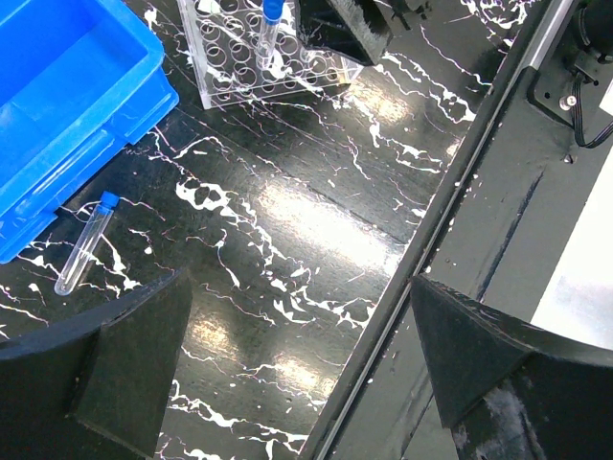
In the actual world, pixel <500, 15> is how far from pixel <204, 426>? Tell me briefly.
The distance from pixel <500, 15> to pixel <204, 426> is 46.4 centimeters.
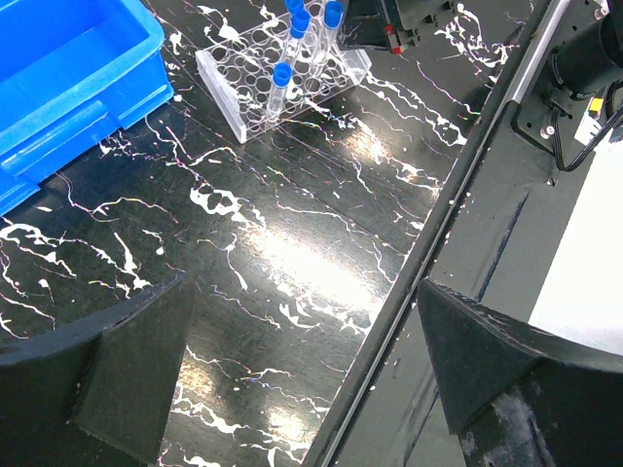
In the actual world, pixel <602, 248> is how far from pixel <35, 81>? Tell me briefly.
The distance from pixel <602, 248> to pixel <35, 81> is 57.5 centimeters.
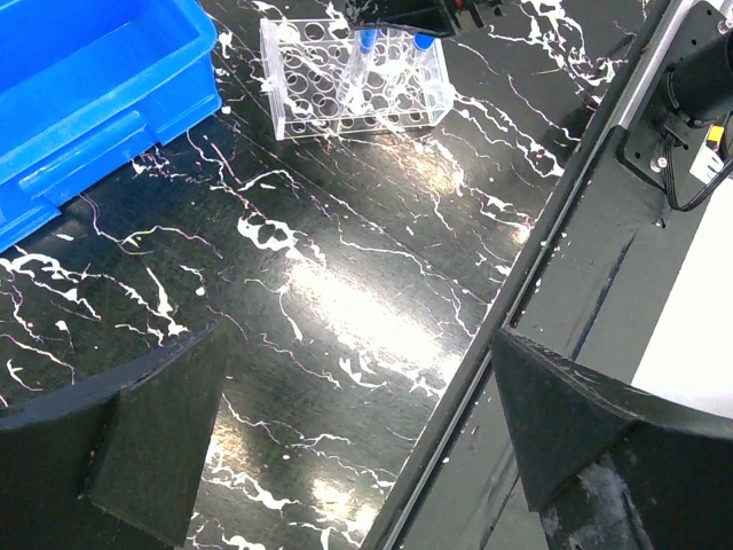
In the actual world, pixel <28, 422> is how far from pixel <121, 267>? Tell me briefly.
The distance from pixel <28, 422> to pixel <121, 267> is 27.0 centimeters.
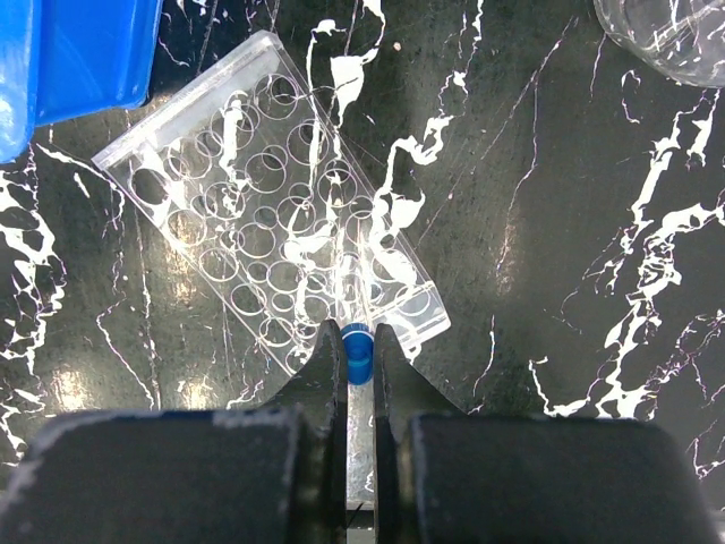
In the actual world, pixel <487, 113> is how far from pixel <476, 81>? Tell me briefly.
The distance from pixel <487, 113> to pixel <476, 81> is 1.4 centimeters.
